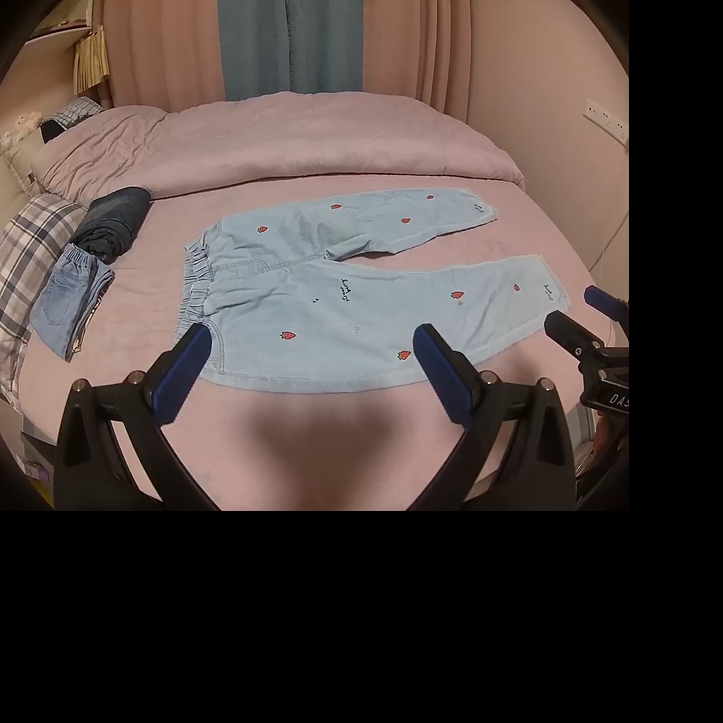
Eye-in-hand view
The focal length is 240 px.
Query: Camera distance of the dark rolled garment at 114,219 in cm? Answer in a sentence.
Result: The camera depth at the dark rolled garment at 114,219 is 41cm.
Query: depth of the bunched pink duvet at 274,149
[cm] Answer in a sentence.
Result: The bunched pink duvet at 274,149 appears at a camera distance of 56cm.
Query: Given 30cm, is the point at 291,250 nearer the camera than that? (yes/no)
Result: No
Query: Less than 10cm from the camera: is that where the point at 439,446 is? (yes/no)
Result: No
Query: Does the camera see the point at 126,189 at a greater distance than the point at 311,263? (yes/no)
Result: Yes
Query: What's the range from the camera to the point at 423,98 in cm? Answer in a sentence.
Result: The point at 423,98 has a depth from the camera of 111cm.
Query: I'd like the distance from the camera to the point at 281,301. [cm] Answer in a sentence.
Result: The point at 281,301 appears at a camera distance of 33cm.
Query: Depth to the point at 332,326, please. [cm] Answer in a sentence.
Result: The camera sees the point at 332,326 at a depth of 31cm.
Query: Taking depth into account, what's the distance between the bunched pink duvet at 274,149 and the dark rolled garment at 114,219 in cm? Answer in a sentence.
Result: The segment joining the bunched pink duvet at 274,149 and the dark rolled garment at 114,219 has a length of 43cm.
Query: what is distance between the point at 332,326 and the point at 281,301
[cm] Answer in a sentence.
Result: The segment joining the point at 332,326 and the point at 281,301 has a length of 8cm.
